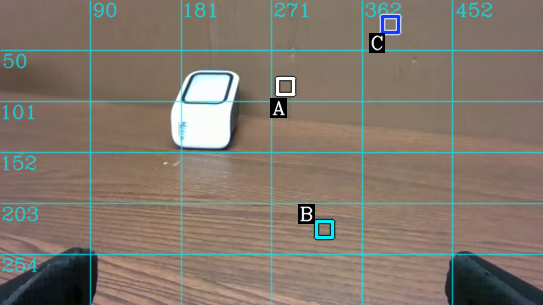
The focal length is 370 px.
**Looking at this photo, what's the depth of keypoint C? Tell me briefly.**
Maybe 52.7 centimetres.

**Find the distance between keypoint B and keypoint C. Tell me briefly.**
Approximately 32.6 centimetres.

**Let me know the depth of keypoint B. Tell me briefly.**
Close to 38.6 centimetres.

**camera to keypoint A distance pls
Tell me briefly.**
Its depth is about 62.5 centimetres.

